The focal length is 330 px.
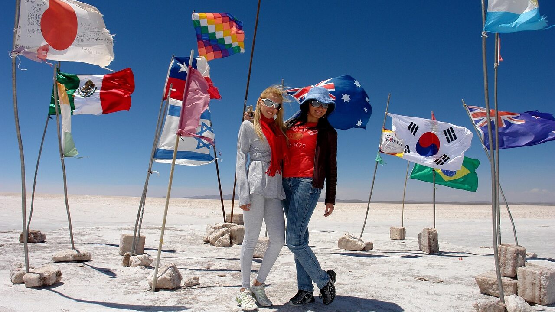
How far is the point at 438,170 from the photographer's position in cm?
1078

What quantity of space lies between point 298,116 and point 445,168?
20.8ft

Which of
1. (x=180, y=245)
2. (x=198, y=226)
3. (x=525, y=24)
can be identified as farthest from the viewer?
(x=198, y=226)

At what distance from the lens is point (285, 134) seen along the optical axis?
3500mm

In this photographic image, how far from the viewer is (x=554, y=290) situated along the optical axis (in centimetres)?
367

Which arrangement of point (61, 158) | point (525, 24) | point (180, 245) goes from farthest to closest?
1. point (180, 245)
2. point (61, 158)
3. point (525, 24)

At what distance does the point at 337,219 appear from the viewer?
20.3m

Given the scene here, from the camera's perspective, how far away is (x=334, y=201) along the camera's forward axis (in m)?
3.37

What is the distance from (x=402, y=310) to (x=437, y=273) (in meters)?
2.20

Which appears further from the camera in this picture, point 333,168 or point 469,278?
point 469,278

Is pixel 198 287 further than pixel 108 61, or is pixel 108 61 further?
pixel 108 61

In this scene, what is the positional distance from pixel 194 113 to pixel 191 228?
8130mm

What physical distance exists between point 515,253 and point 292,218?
2948mm

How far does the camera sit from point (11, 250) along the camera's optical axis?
6.04 meters

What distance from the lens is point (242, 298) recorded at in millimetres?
3188

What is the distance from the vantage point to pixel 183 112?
4078mm

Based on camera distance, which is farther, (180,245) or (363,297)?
(180,245)

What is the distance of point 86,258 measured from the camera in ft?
17.7

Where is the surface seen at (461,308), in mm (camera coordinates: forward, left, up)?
(3443, -1920, -1594)

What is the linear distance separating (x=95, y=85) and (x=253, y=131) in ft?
15.3

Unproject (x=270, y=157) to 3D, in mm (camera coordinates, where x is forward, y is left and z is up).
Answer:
(3283, 71, -19)

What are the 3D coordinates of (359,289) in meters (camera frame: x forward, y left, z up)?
(4.07, -1.01, -1.65)

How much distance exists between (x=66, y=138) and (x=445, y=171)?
10.6 m
